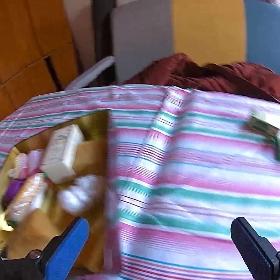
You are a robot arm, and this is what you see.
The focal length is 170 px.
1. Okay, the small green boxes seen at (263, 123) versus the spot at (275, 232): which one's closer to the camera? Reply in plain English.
The spot at (275, 232) sits closer.
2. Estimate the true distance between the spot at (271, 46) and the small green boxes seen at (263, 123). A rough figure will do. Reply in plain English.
About 72 centimeters.
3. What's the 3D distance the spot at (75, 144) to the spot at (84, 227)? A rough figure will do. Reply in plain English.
Straight line: 21 centimeters.
